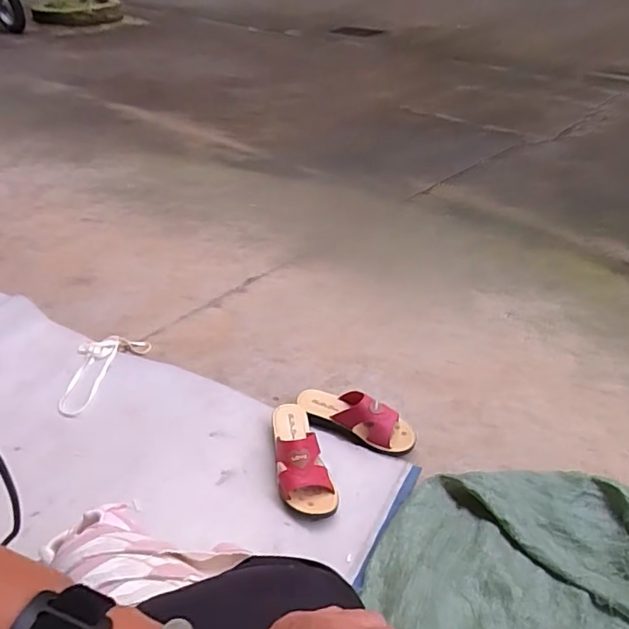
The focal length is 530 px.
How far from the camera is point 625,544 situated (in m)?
0.796

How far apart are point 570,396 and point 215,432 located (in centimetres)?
72.5

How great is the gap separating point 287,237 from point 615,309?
92.8cm

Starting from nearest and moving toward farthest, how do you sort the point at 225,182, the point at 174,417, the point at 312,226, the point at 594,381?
the point at 174,417
the point at 594,381
the point at 312,226
the point at 225,182

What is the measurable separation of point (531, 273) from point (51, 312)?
127.2 centimetres

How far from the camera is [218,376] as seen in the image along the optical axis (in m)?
1.126

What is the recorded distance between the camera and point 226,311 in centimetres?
131.9

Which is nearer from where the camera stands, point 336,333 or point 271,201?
point 336,333

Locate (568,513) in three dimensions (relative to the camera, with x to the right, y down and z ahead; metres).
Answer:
(0.405, 0.317, 0.847)

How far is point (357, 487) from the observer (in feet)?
2.959

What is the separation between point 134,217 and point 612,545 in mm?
1548

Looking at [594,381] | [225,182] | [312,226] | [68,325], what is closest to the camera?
[594,381]

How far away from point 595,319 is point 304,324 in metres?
0.731

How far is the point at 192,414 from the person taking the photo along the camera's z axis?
3.353 feet

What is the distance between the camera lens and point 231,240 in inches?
64.64

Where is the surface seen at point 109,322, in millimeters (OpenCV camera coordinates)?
(-488, 19, 1265)

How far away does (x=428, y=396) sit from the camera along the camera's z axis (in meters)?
1.089

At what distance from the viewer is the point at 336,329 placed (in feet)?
4.075

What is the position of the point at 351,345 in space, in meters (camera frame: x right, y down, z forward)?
(0.084, 0.071, 1.199)

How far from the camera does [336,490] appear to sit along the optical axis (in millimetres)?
889

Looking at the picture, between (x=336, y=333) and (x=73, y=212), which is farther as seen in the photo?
(x=73, y=212)

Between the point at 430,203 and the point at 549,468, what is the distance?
1.191 meters

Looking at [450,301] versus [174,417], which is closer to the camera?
[174,417]
